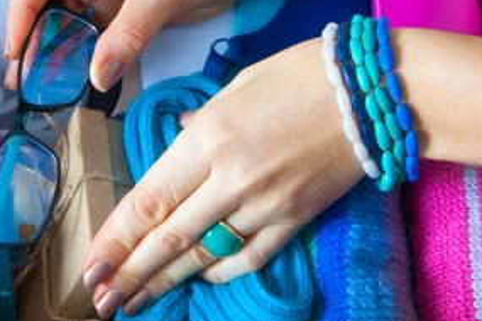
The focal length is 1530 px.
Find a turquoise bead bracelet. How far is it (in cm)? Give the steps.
Position in the image: (377, 98)
Opposite edges: (356, 16), (401, 181)
Apparent size = √((401 − 356)² + (181 − 16)²) = 171 px
Actual size ≈ 7.8 cm
Distance = focal length × actual size / apparent size = 1530 × 7.8 / 171 = 69.8 cm
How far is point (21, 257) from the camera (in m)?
0.766
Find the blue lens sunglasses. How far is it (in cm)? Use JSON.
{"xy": [22, 151], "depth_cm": 76.6}
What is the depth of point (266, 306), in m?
0.692
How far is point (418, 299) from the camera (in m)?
0.717
